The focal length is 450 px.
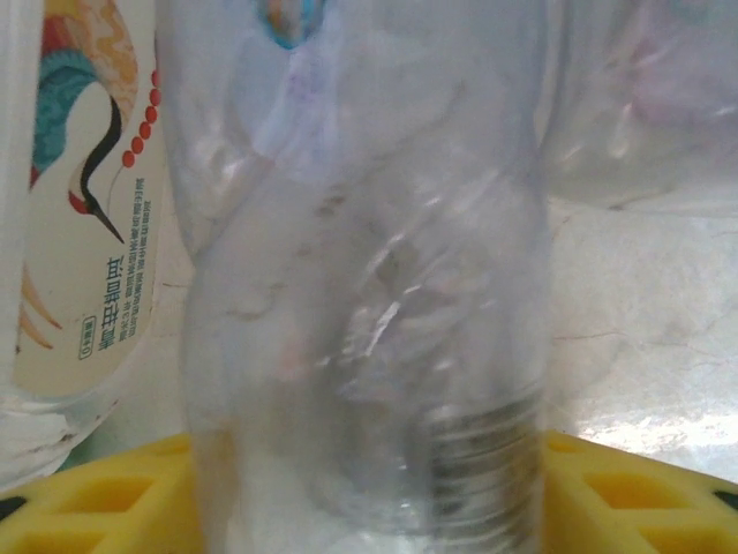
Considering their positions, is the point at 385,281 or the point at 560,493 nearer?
the point at 560,493

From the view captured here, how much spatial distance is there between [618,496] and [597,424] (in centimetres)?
2.9

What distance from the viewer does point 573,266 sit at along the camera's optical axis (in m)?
0.095

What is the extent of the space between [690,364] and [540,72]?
0.068 meters

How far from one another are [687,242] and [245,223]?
9.3cm

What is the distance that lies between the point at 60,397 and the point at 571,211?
102 mm

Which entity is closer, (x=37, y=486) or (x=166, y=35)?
(x=37, y=486)

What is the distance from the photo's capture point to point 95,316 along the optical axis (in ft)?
0.254

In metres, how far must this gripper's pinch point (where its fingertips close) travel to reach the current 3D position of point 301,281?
0.037

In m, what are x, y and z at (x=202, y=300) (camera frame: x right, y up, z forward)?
(-0.037, -0.005, 0.104)

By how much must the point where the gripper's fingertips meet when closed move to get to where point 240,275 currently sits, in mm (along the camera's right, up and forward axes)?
(-27, 36, 6)

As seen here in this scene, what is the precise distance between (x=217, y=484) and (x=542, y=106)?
0.313ft

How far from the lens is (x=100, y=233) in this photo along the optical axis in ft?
0.245

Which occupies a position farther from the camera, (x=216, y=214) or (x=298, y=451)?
(x=216, y=214)

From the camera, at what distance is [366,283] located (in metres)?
0.092

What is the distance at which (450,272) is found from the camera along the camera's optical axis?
0.092m

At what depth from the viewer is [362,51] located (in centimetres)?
9.3

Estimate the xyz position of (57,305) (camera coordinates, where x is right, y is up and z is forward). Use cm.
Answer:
(-4.7, -0.4, 6.9)

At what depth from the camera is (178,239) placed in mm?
105

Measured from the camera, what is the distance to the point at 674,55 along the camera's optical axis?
8.9 cm

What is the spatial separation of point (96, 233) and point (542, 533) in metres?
0.088

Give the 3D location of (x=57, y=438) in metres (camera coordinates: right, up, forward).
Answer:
(-0.055, -0.028, 0.080)

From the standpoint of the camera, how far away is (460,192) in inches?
3.66

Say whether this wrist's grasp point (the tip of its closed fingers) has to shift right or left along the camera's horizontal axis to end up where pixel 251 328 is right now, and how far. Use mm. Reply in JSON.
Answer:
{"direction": "left", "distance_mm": 23}
